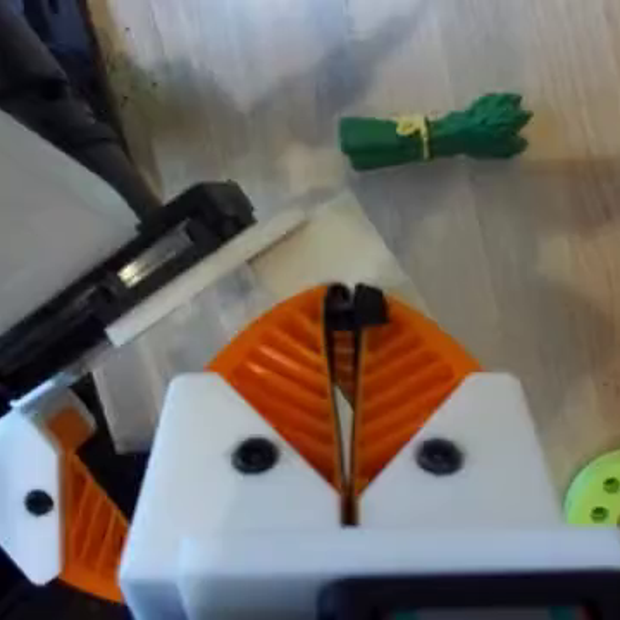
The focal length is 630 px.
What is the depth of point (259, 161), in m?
0.383
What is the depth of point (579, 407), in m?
0.370
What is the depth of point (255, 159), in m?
0.383
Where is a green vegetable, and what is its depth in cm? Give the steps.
Pixel: (440, 133)
Opposite edges: (338, 140), (528, 122)
Apparent span = sqrt((528 - 338)**2 + (140 - 122)**2) = 191 px
Physical span ~ 10.2 cm
Depth = focal length * physical span / apparent span = 630 * 10.2 / 191 = 33.6 cm
